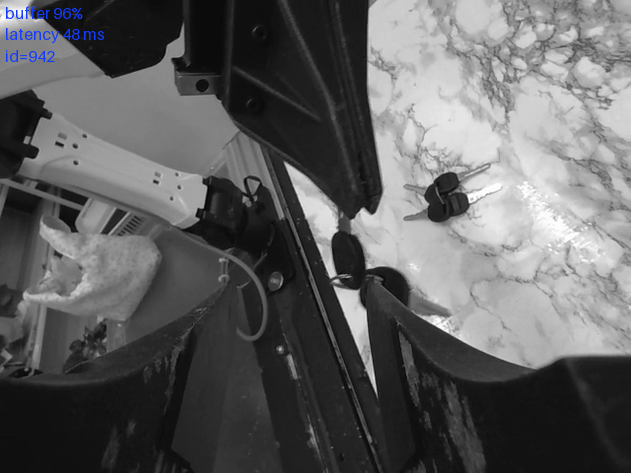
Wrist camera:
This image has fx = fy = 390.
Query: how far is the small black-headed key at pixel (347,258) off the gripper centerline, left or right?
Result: right by 1.8 centimetres
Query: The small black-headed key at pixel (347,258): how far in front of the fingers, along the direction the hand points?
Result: 1.4 centimetres
